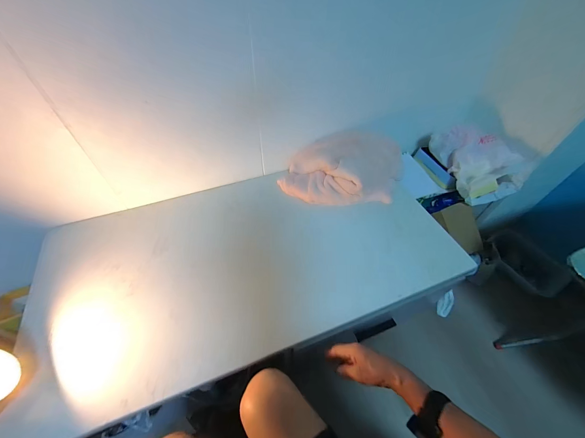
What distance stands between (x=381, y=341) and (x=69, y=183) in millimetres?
1134

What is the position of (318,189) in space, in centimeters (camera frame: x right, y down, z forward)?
(7.4, -8.5, 72.2)

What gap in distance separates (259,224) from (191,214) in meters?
0.198

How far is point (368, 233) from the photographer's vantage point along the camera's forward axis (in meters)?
0.660

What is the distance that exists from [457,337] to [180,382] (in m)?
0.922

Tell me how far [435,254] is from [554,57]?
604 mm

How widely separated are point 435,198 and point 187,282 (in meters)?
0.857

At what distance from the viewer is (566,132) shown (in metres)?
0.704

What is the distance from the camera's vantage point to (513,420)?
822 mm

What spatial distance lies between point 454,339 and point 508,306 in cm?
26.1

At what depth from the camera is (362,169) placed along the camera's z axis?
0.721 m

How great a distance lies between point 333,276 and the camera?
2.040ft

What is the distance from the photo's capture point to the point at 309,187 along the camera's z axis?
2.390 ft

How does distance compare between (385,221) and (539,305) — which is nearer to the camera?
(385,221)

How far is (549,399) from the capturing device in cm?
82.6

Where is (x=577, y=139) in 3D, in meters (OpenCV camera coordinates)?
(1.022, -0.284, 0.906)

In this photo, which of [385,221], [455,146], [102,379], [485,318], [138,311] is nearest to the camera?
[102,379]

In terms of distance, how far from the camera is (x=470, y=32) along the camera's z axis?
0.704m

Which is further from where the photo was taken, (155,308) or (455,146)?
(455,146)

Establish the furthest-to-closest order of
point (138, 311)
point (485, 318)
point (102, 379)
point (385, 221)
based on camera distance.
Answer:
point (485, 318) > point (385, 221) > point (138, 311) > point (102, 379)

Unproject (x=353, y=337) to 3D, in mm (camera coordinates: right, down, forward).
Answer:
(160, 312, 664)

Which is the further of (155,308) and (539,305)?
(539,305)

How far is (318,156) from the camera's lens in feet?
2.417
